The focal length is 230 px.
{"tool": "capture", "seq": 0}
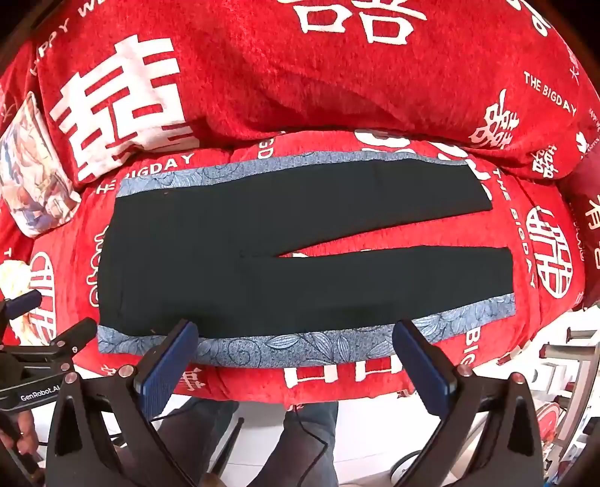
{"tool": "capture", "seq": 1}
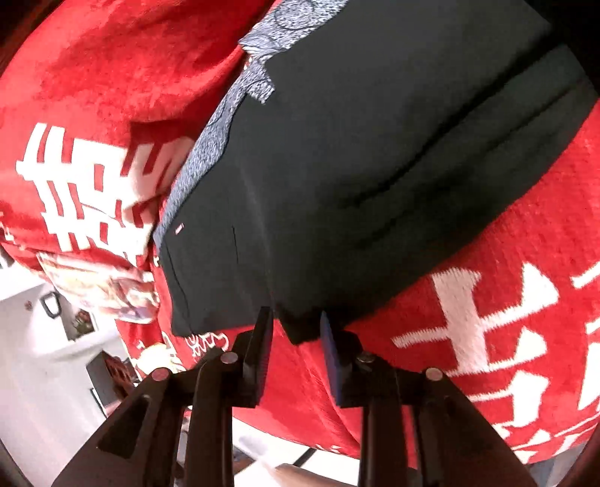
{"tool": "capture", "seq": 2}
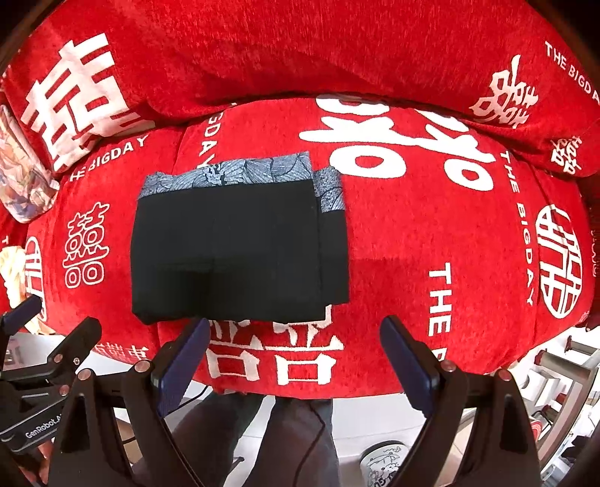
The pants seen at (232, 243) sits 23.1 cm from the camera.
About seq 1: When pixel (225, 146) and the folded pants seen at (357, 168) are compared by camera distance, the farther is pixel (225, 146).
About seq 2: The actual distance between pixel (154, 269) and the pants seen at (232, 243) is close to 11.2 cm.
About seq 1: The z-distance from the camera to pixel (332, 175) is 11.8 cm.
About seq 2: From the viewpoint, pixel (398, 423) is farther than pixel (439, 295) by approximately 43.8 cm.
